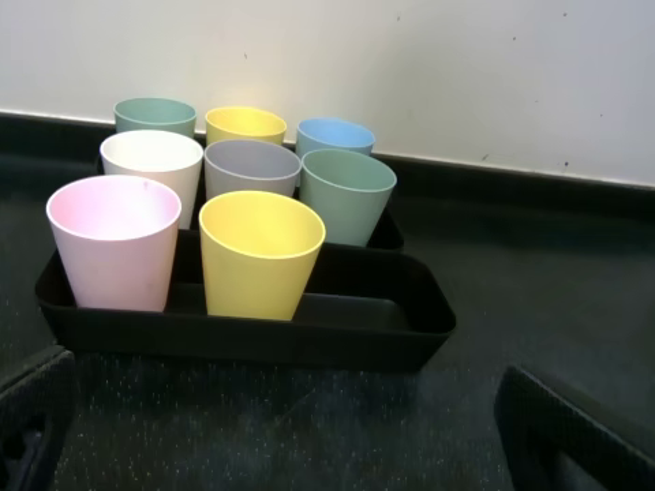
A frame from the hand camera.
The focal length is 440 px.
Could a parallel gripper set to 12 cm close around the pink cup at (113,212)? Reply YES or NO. YES.
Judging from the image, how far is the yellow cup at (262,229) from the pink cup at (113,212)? Roughly 10 cm.
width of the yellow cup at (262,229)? Roughly 7 cm.
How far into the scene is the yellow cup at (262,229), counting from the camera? Roughly 31 cm.
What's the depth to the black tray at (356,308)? Roughly 35 cm.
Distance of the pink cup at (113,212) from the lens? Roughly 29 cm.
